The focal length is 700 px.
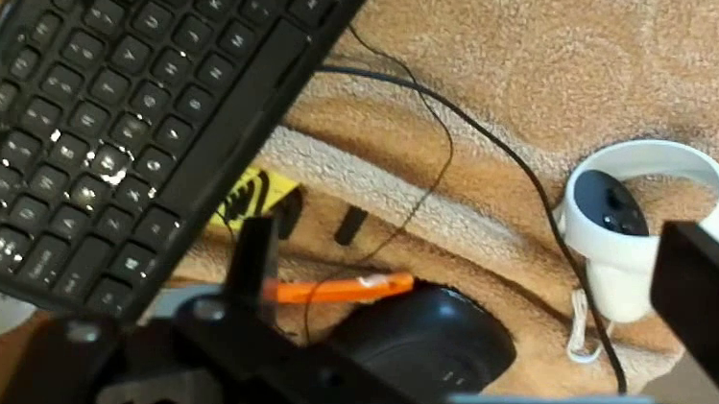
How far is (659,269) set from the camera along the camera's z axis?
163 mm

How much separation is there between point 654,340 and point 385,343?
233 mm

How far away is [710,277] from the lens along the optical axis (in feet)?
0.46

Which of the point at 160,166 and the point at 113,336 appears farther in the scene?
the point at 160,166

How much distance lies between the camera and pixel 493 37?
0.40m

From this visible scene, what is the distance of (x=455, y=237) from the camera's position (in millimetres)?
420

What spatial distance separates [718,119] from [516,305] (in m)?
0.17

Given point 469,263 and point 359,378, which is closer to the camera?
point 359,378

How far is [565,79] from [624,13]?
1.92 inches

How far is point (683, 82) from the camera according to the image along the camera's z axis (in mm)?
439

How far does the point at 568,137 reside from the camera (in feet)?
1.44

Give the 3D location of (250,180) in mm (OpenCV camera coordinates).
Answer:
(-60, -12, 383)

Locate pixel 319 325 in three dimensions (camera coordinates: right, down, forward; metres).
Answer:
(-0.026, 0.078, 0.447)

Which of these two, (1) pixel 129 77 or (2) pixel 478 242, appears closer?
(1) pixel 129 77

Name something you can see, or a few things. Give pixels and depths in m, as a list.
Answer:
- console [615, 258]: 0.426 m

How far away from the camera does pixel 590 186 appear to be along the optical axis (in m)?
0.44

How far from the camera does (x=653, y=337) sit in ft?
1.76

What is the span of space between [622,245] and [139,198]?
0.27m
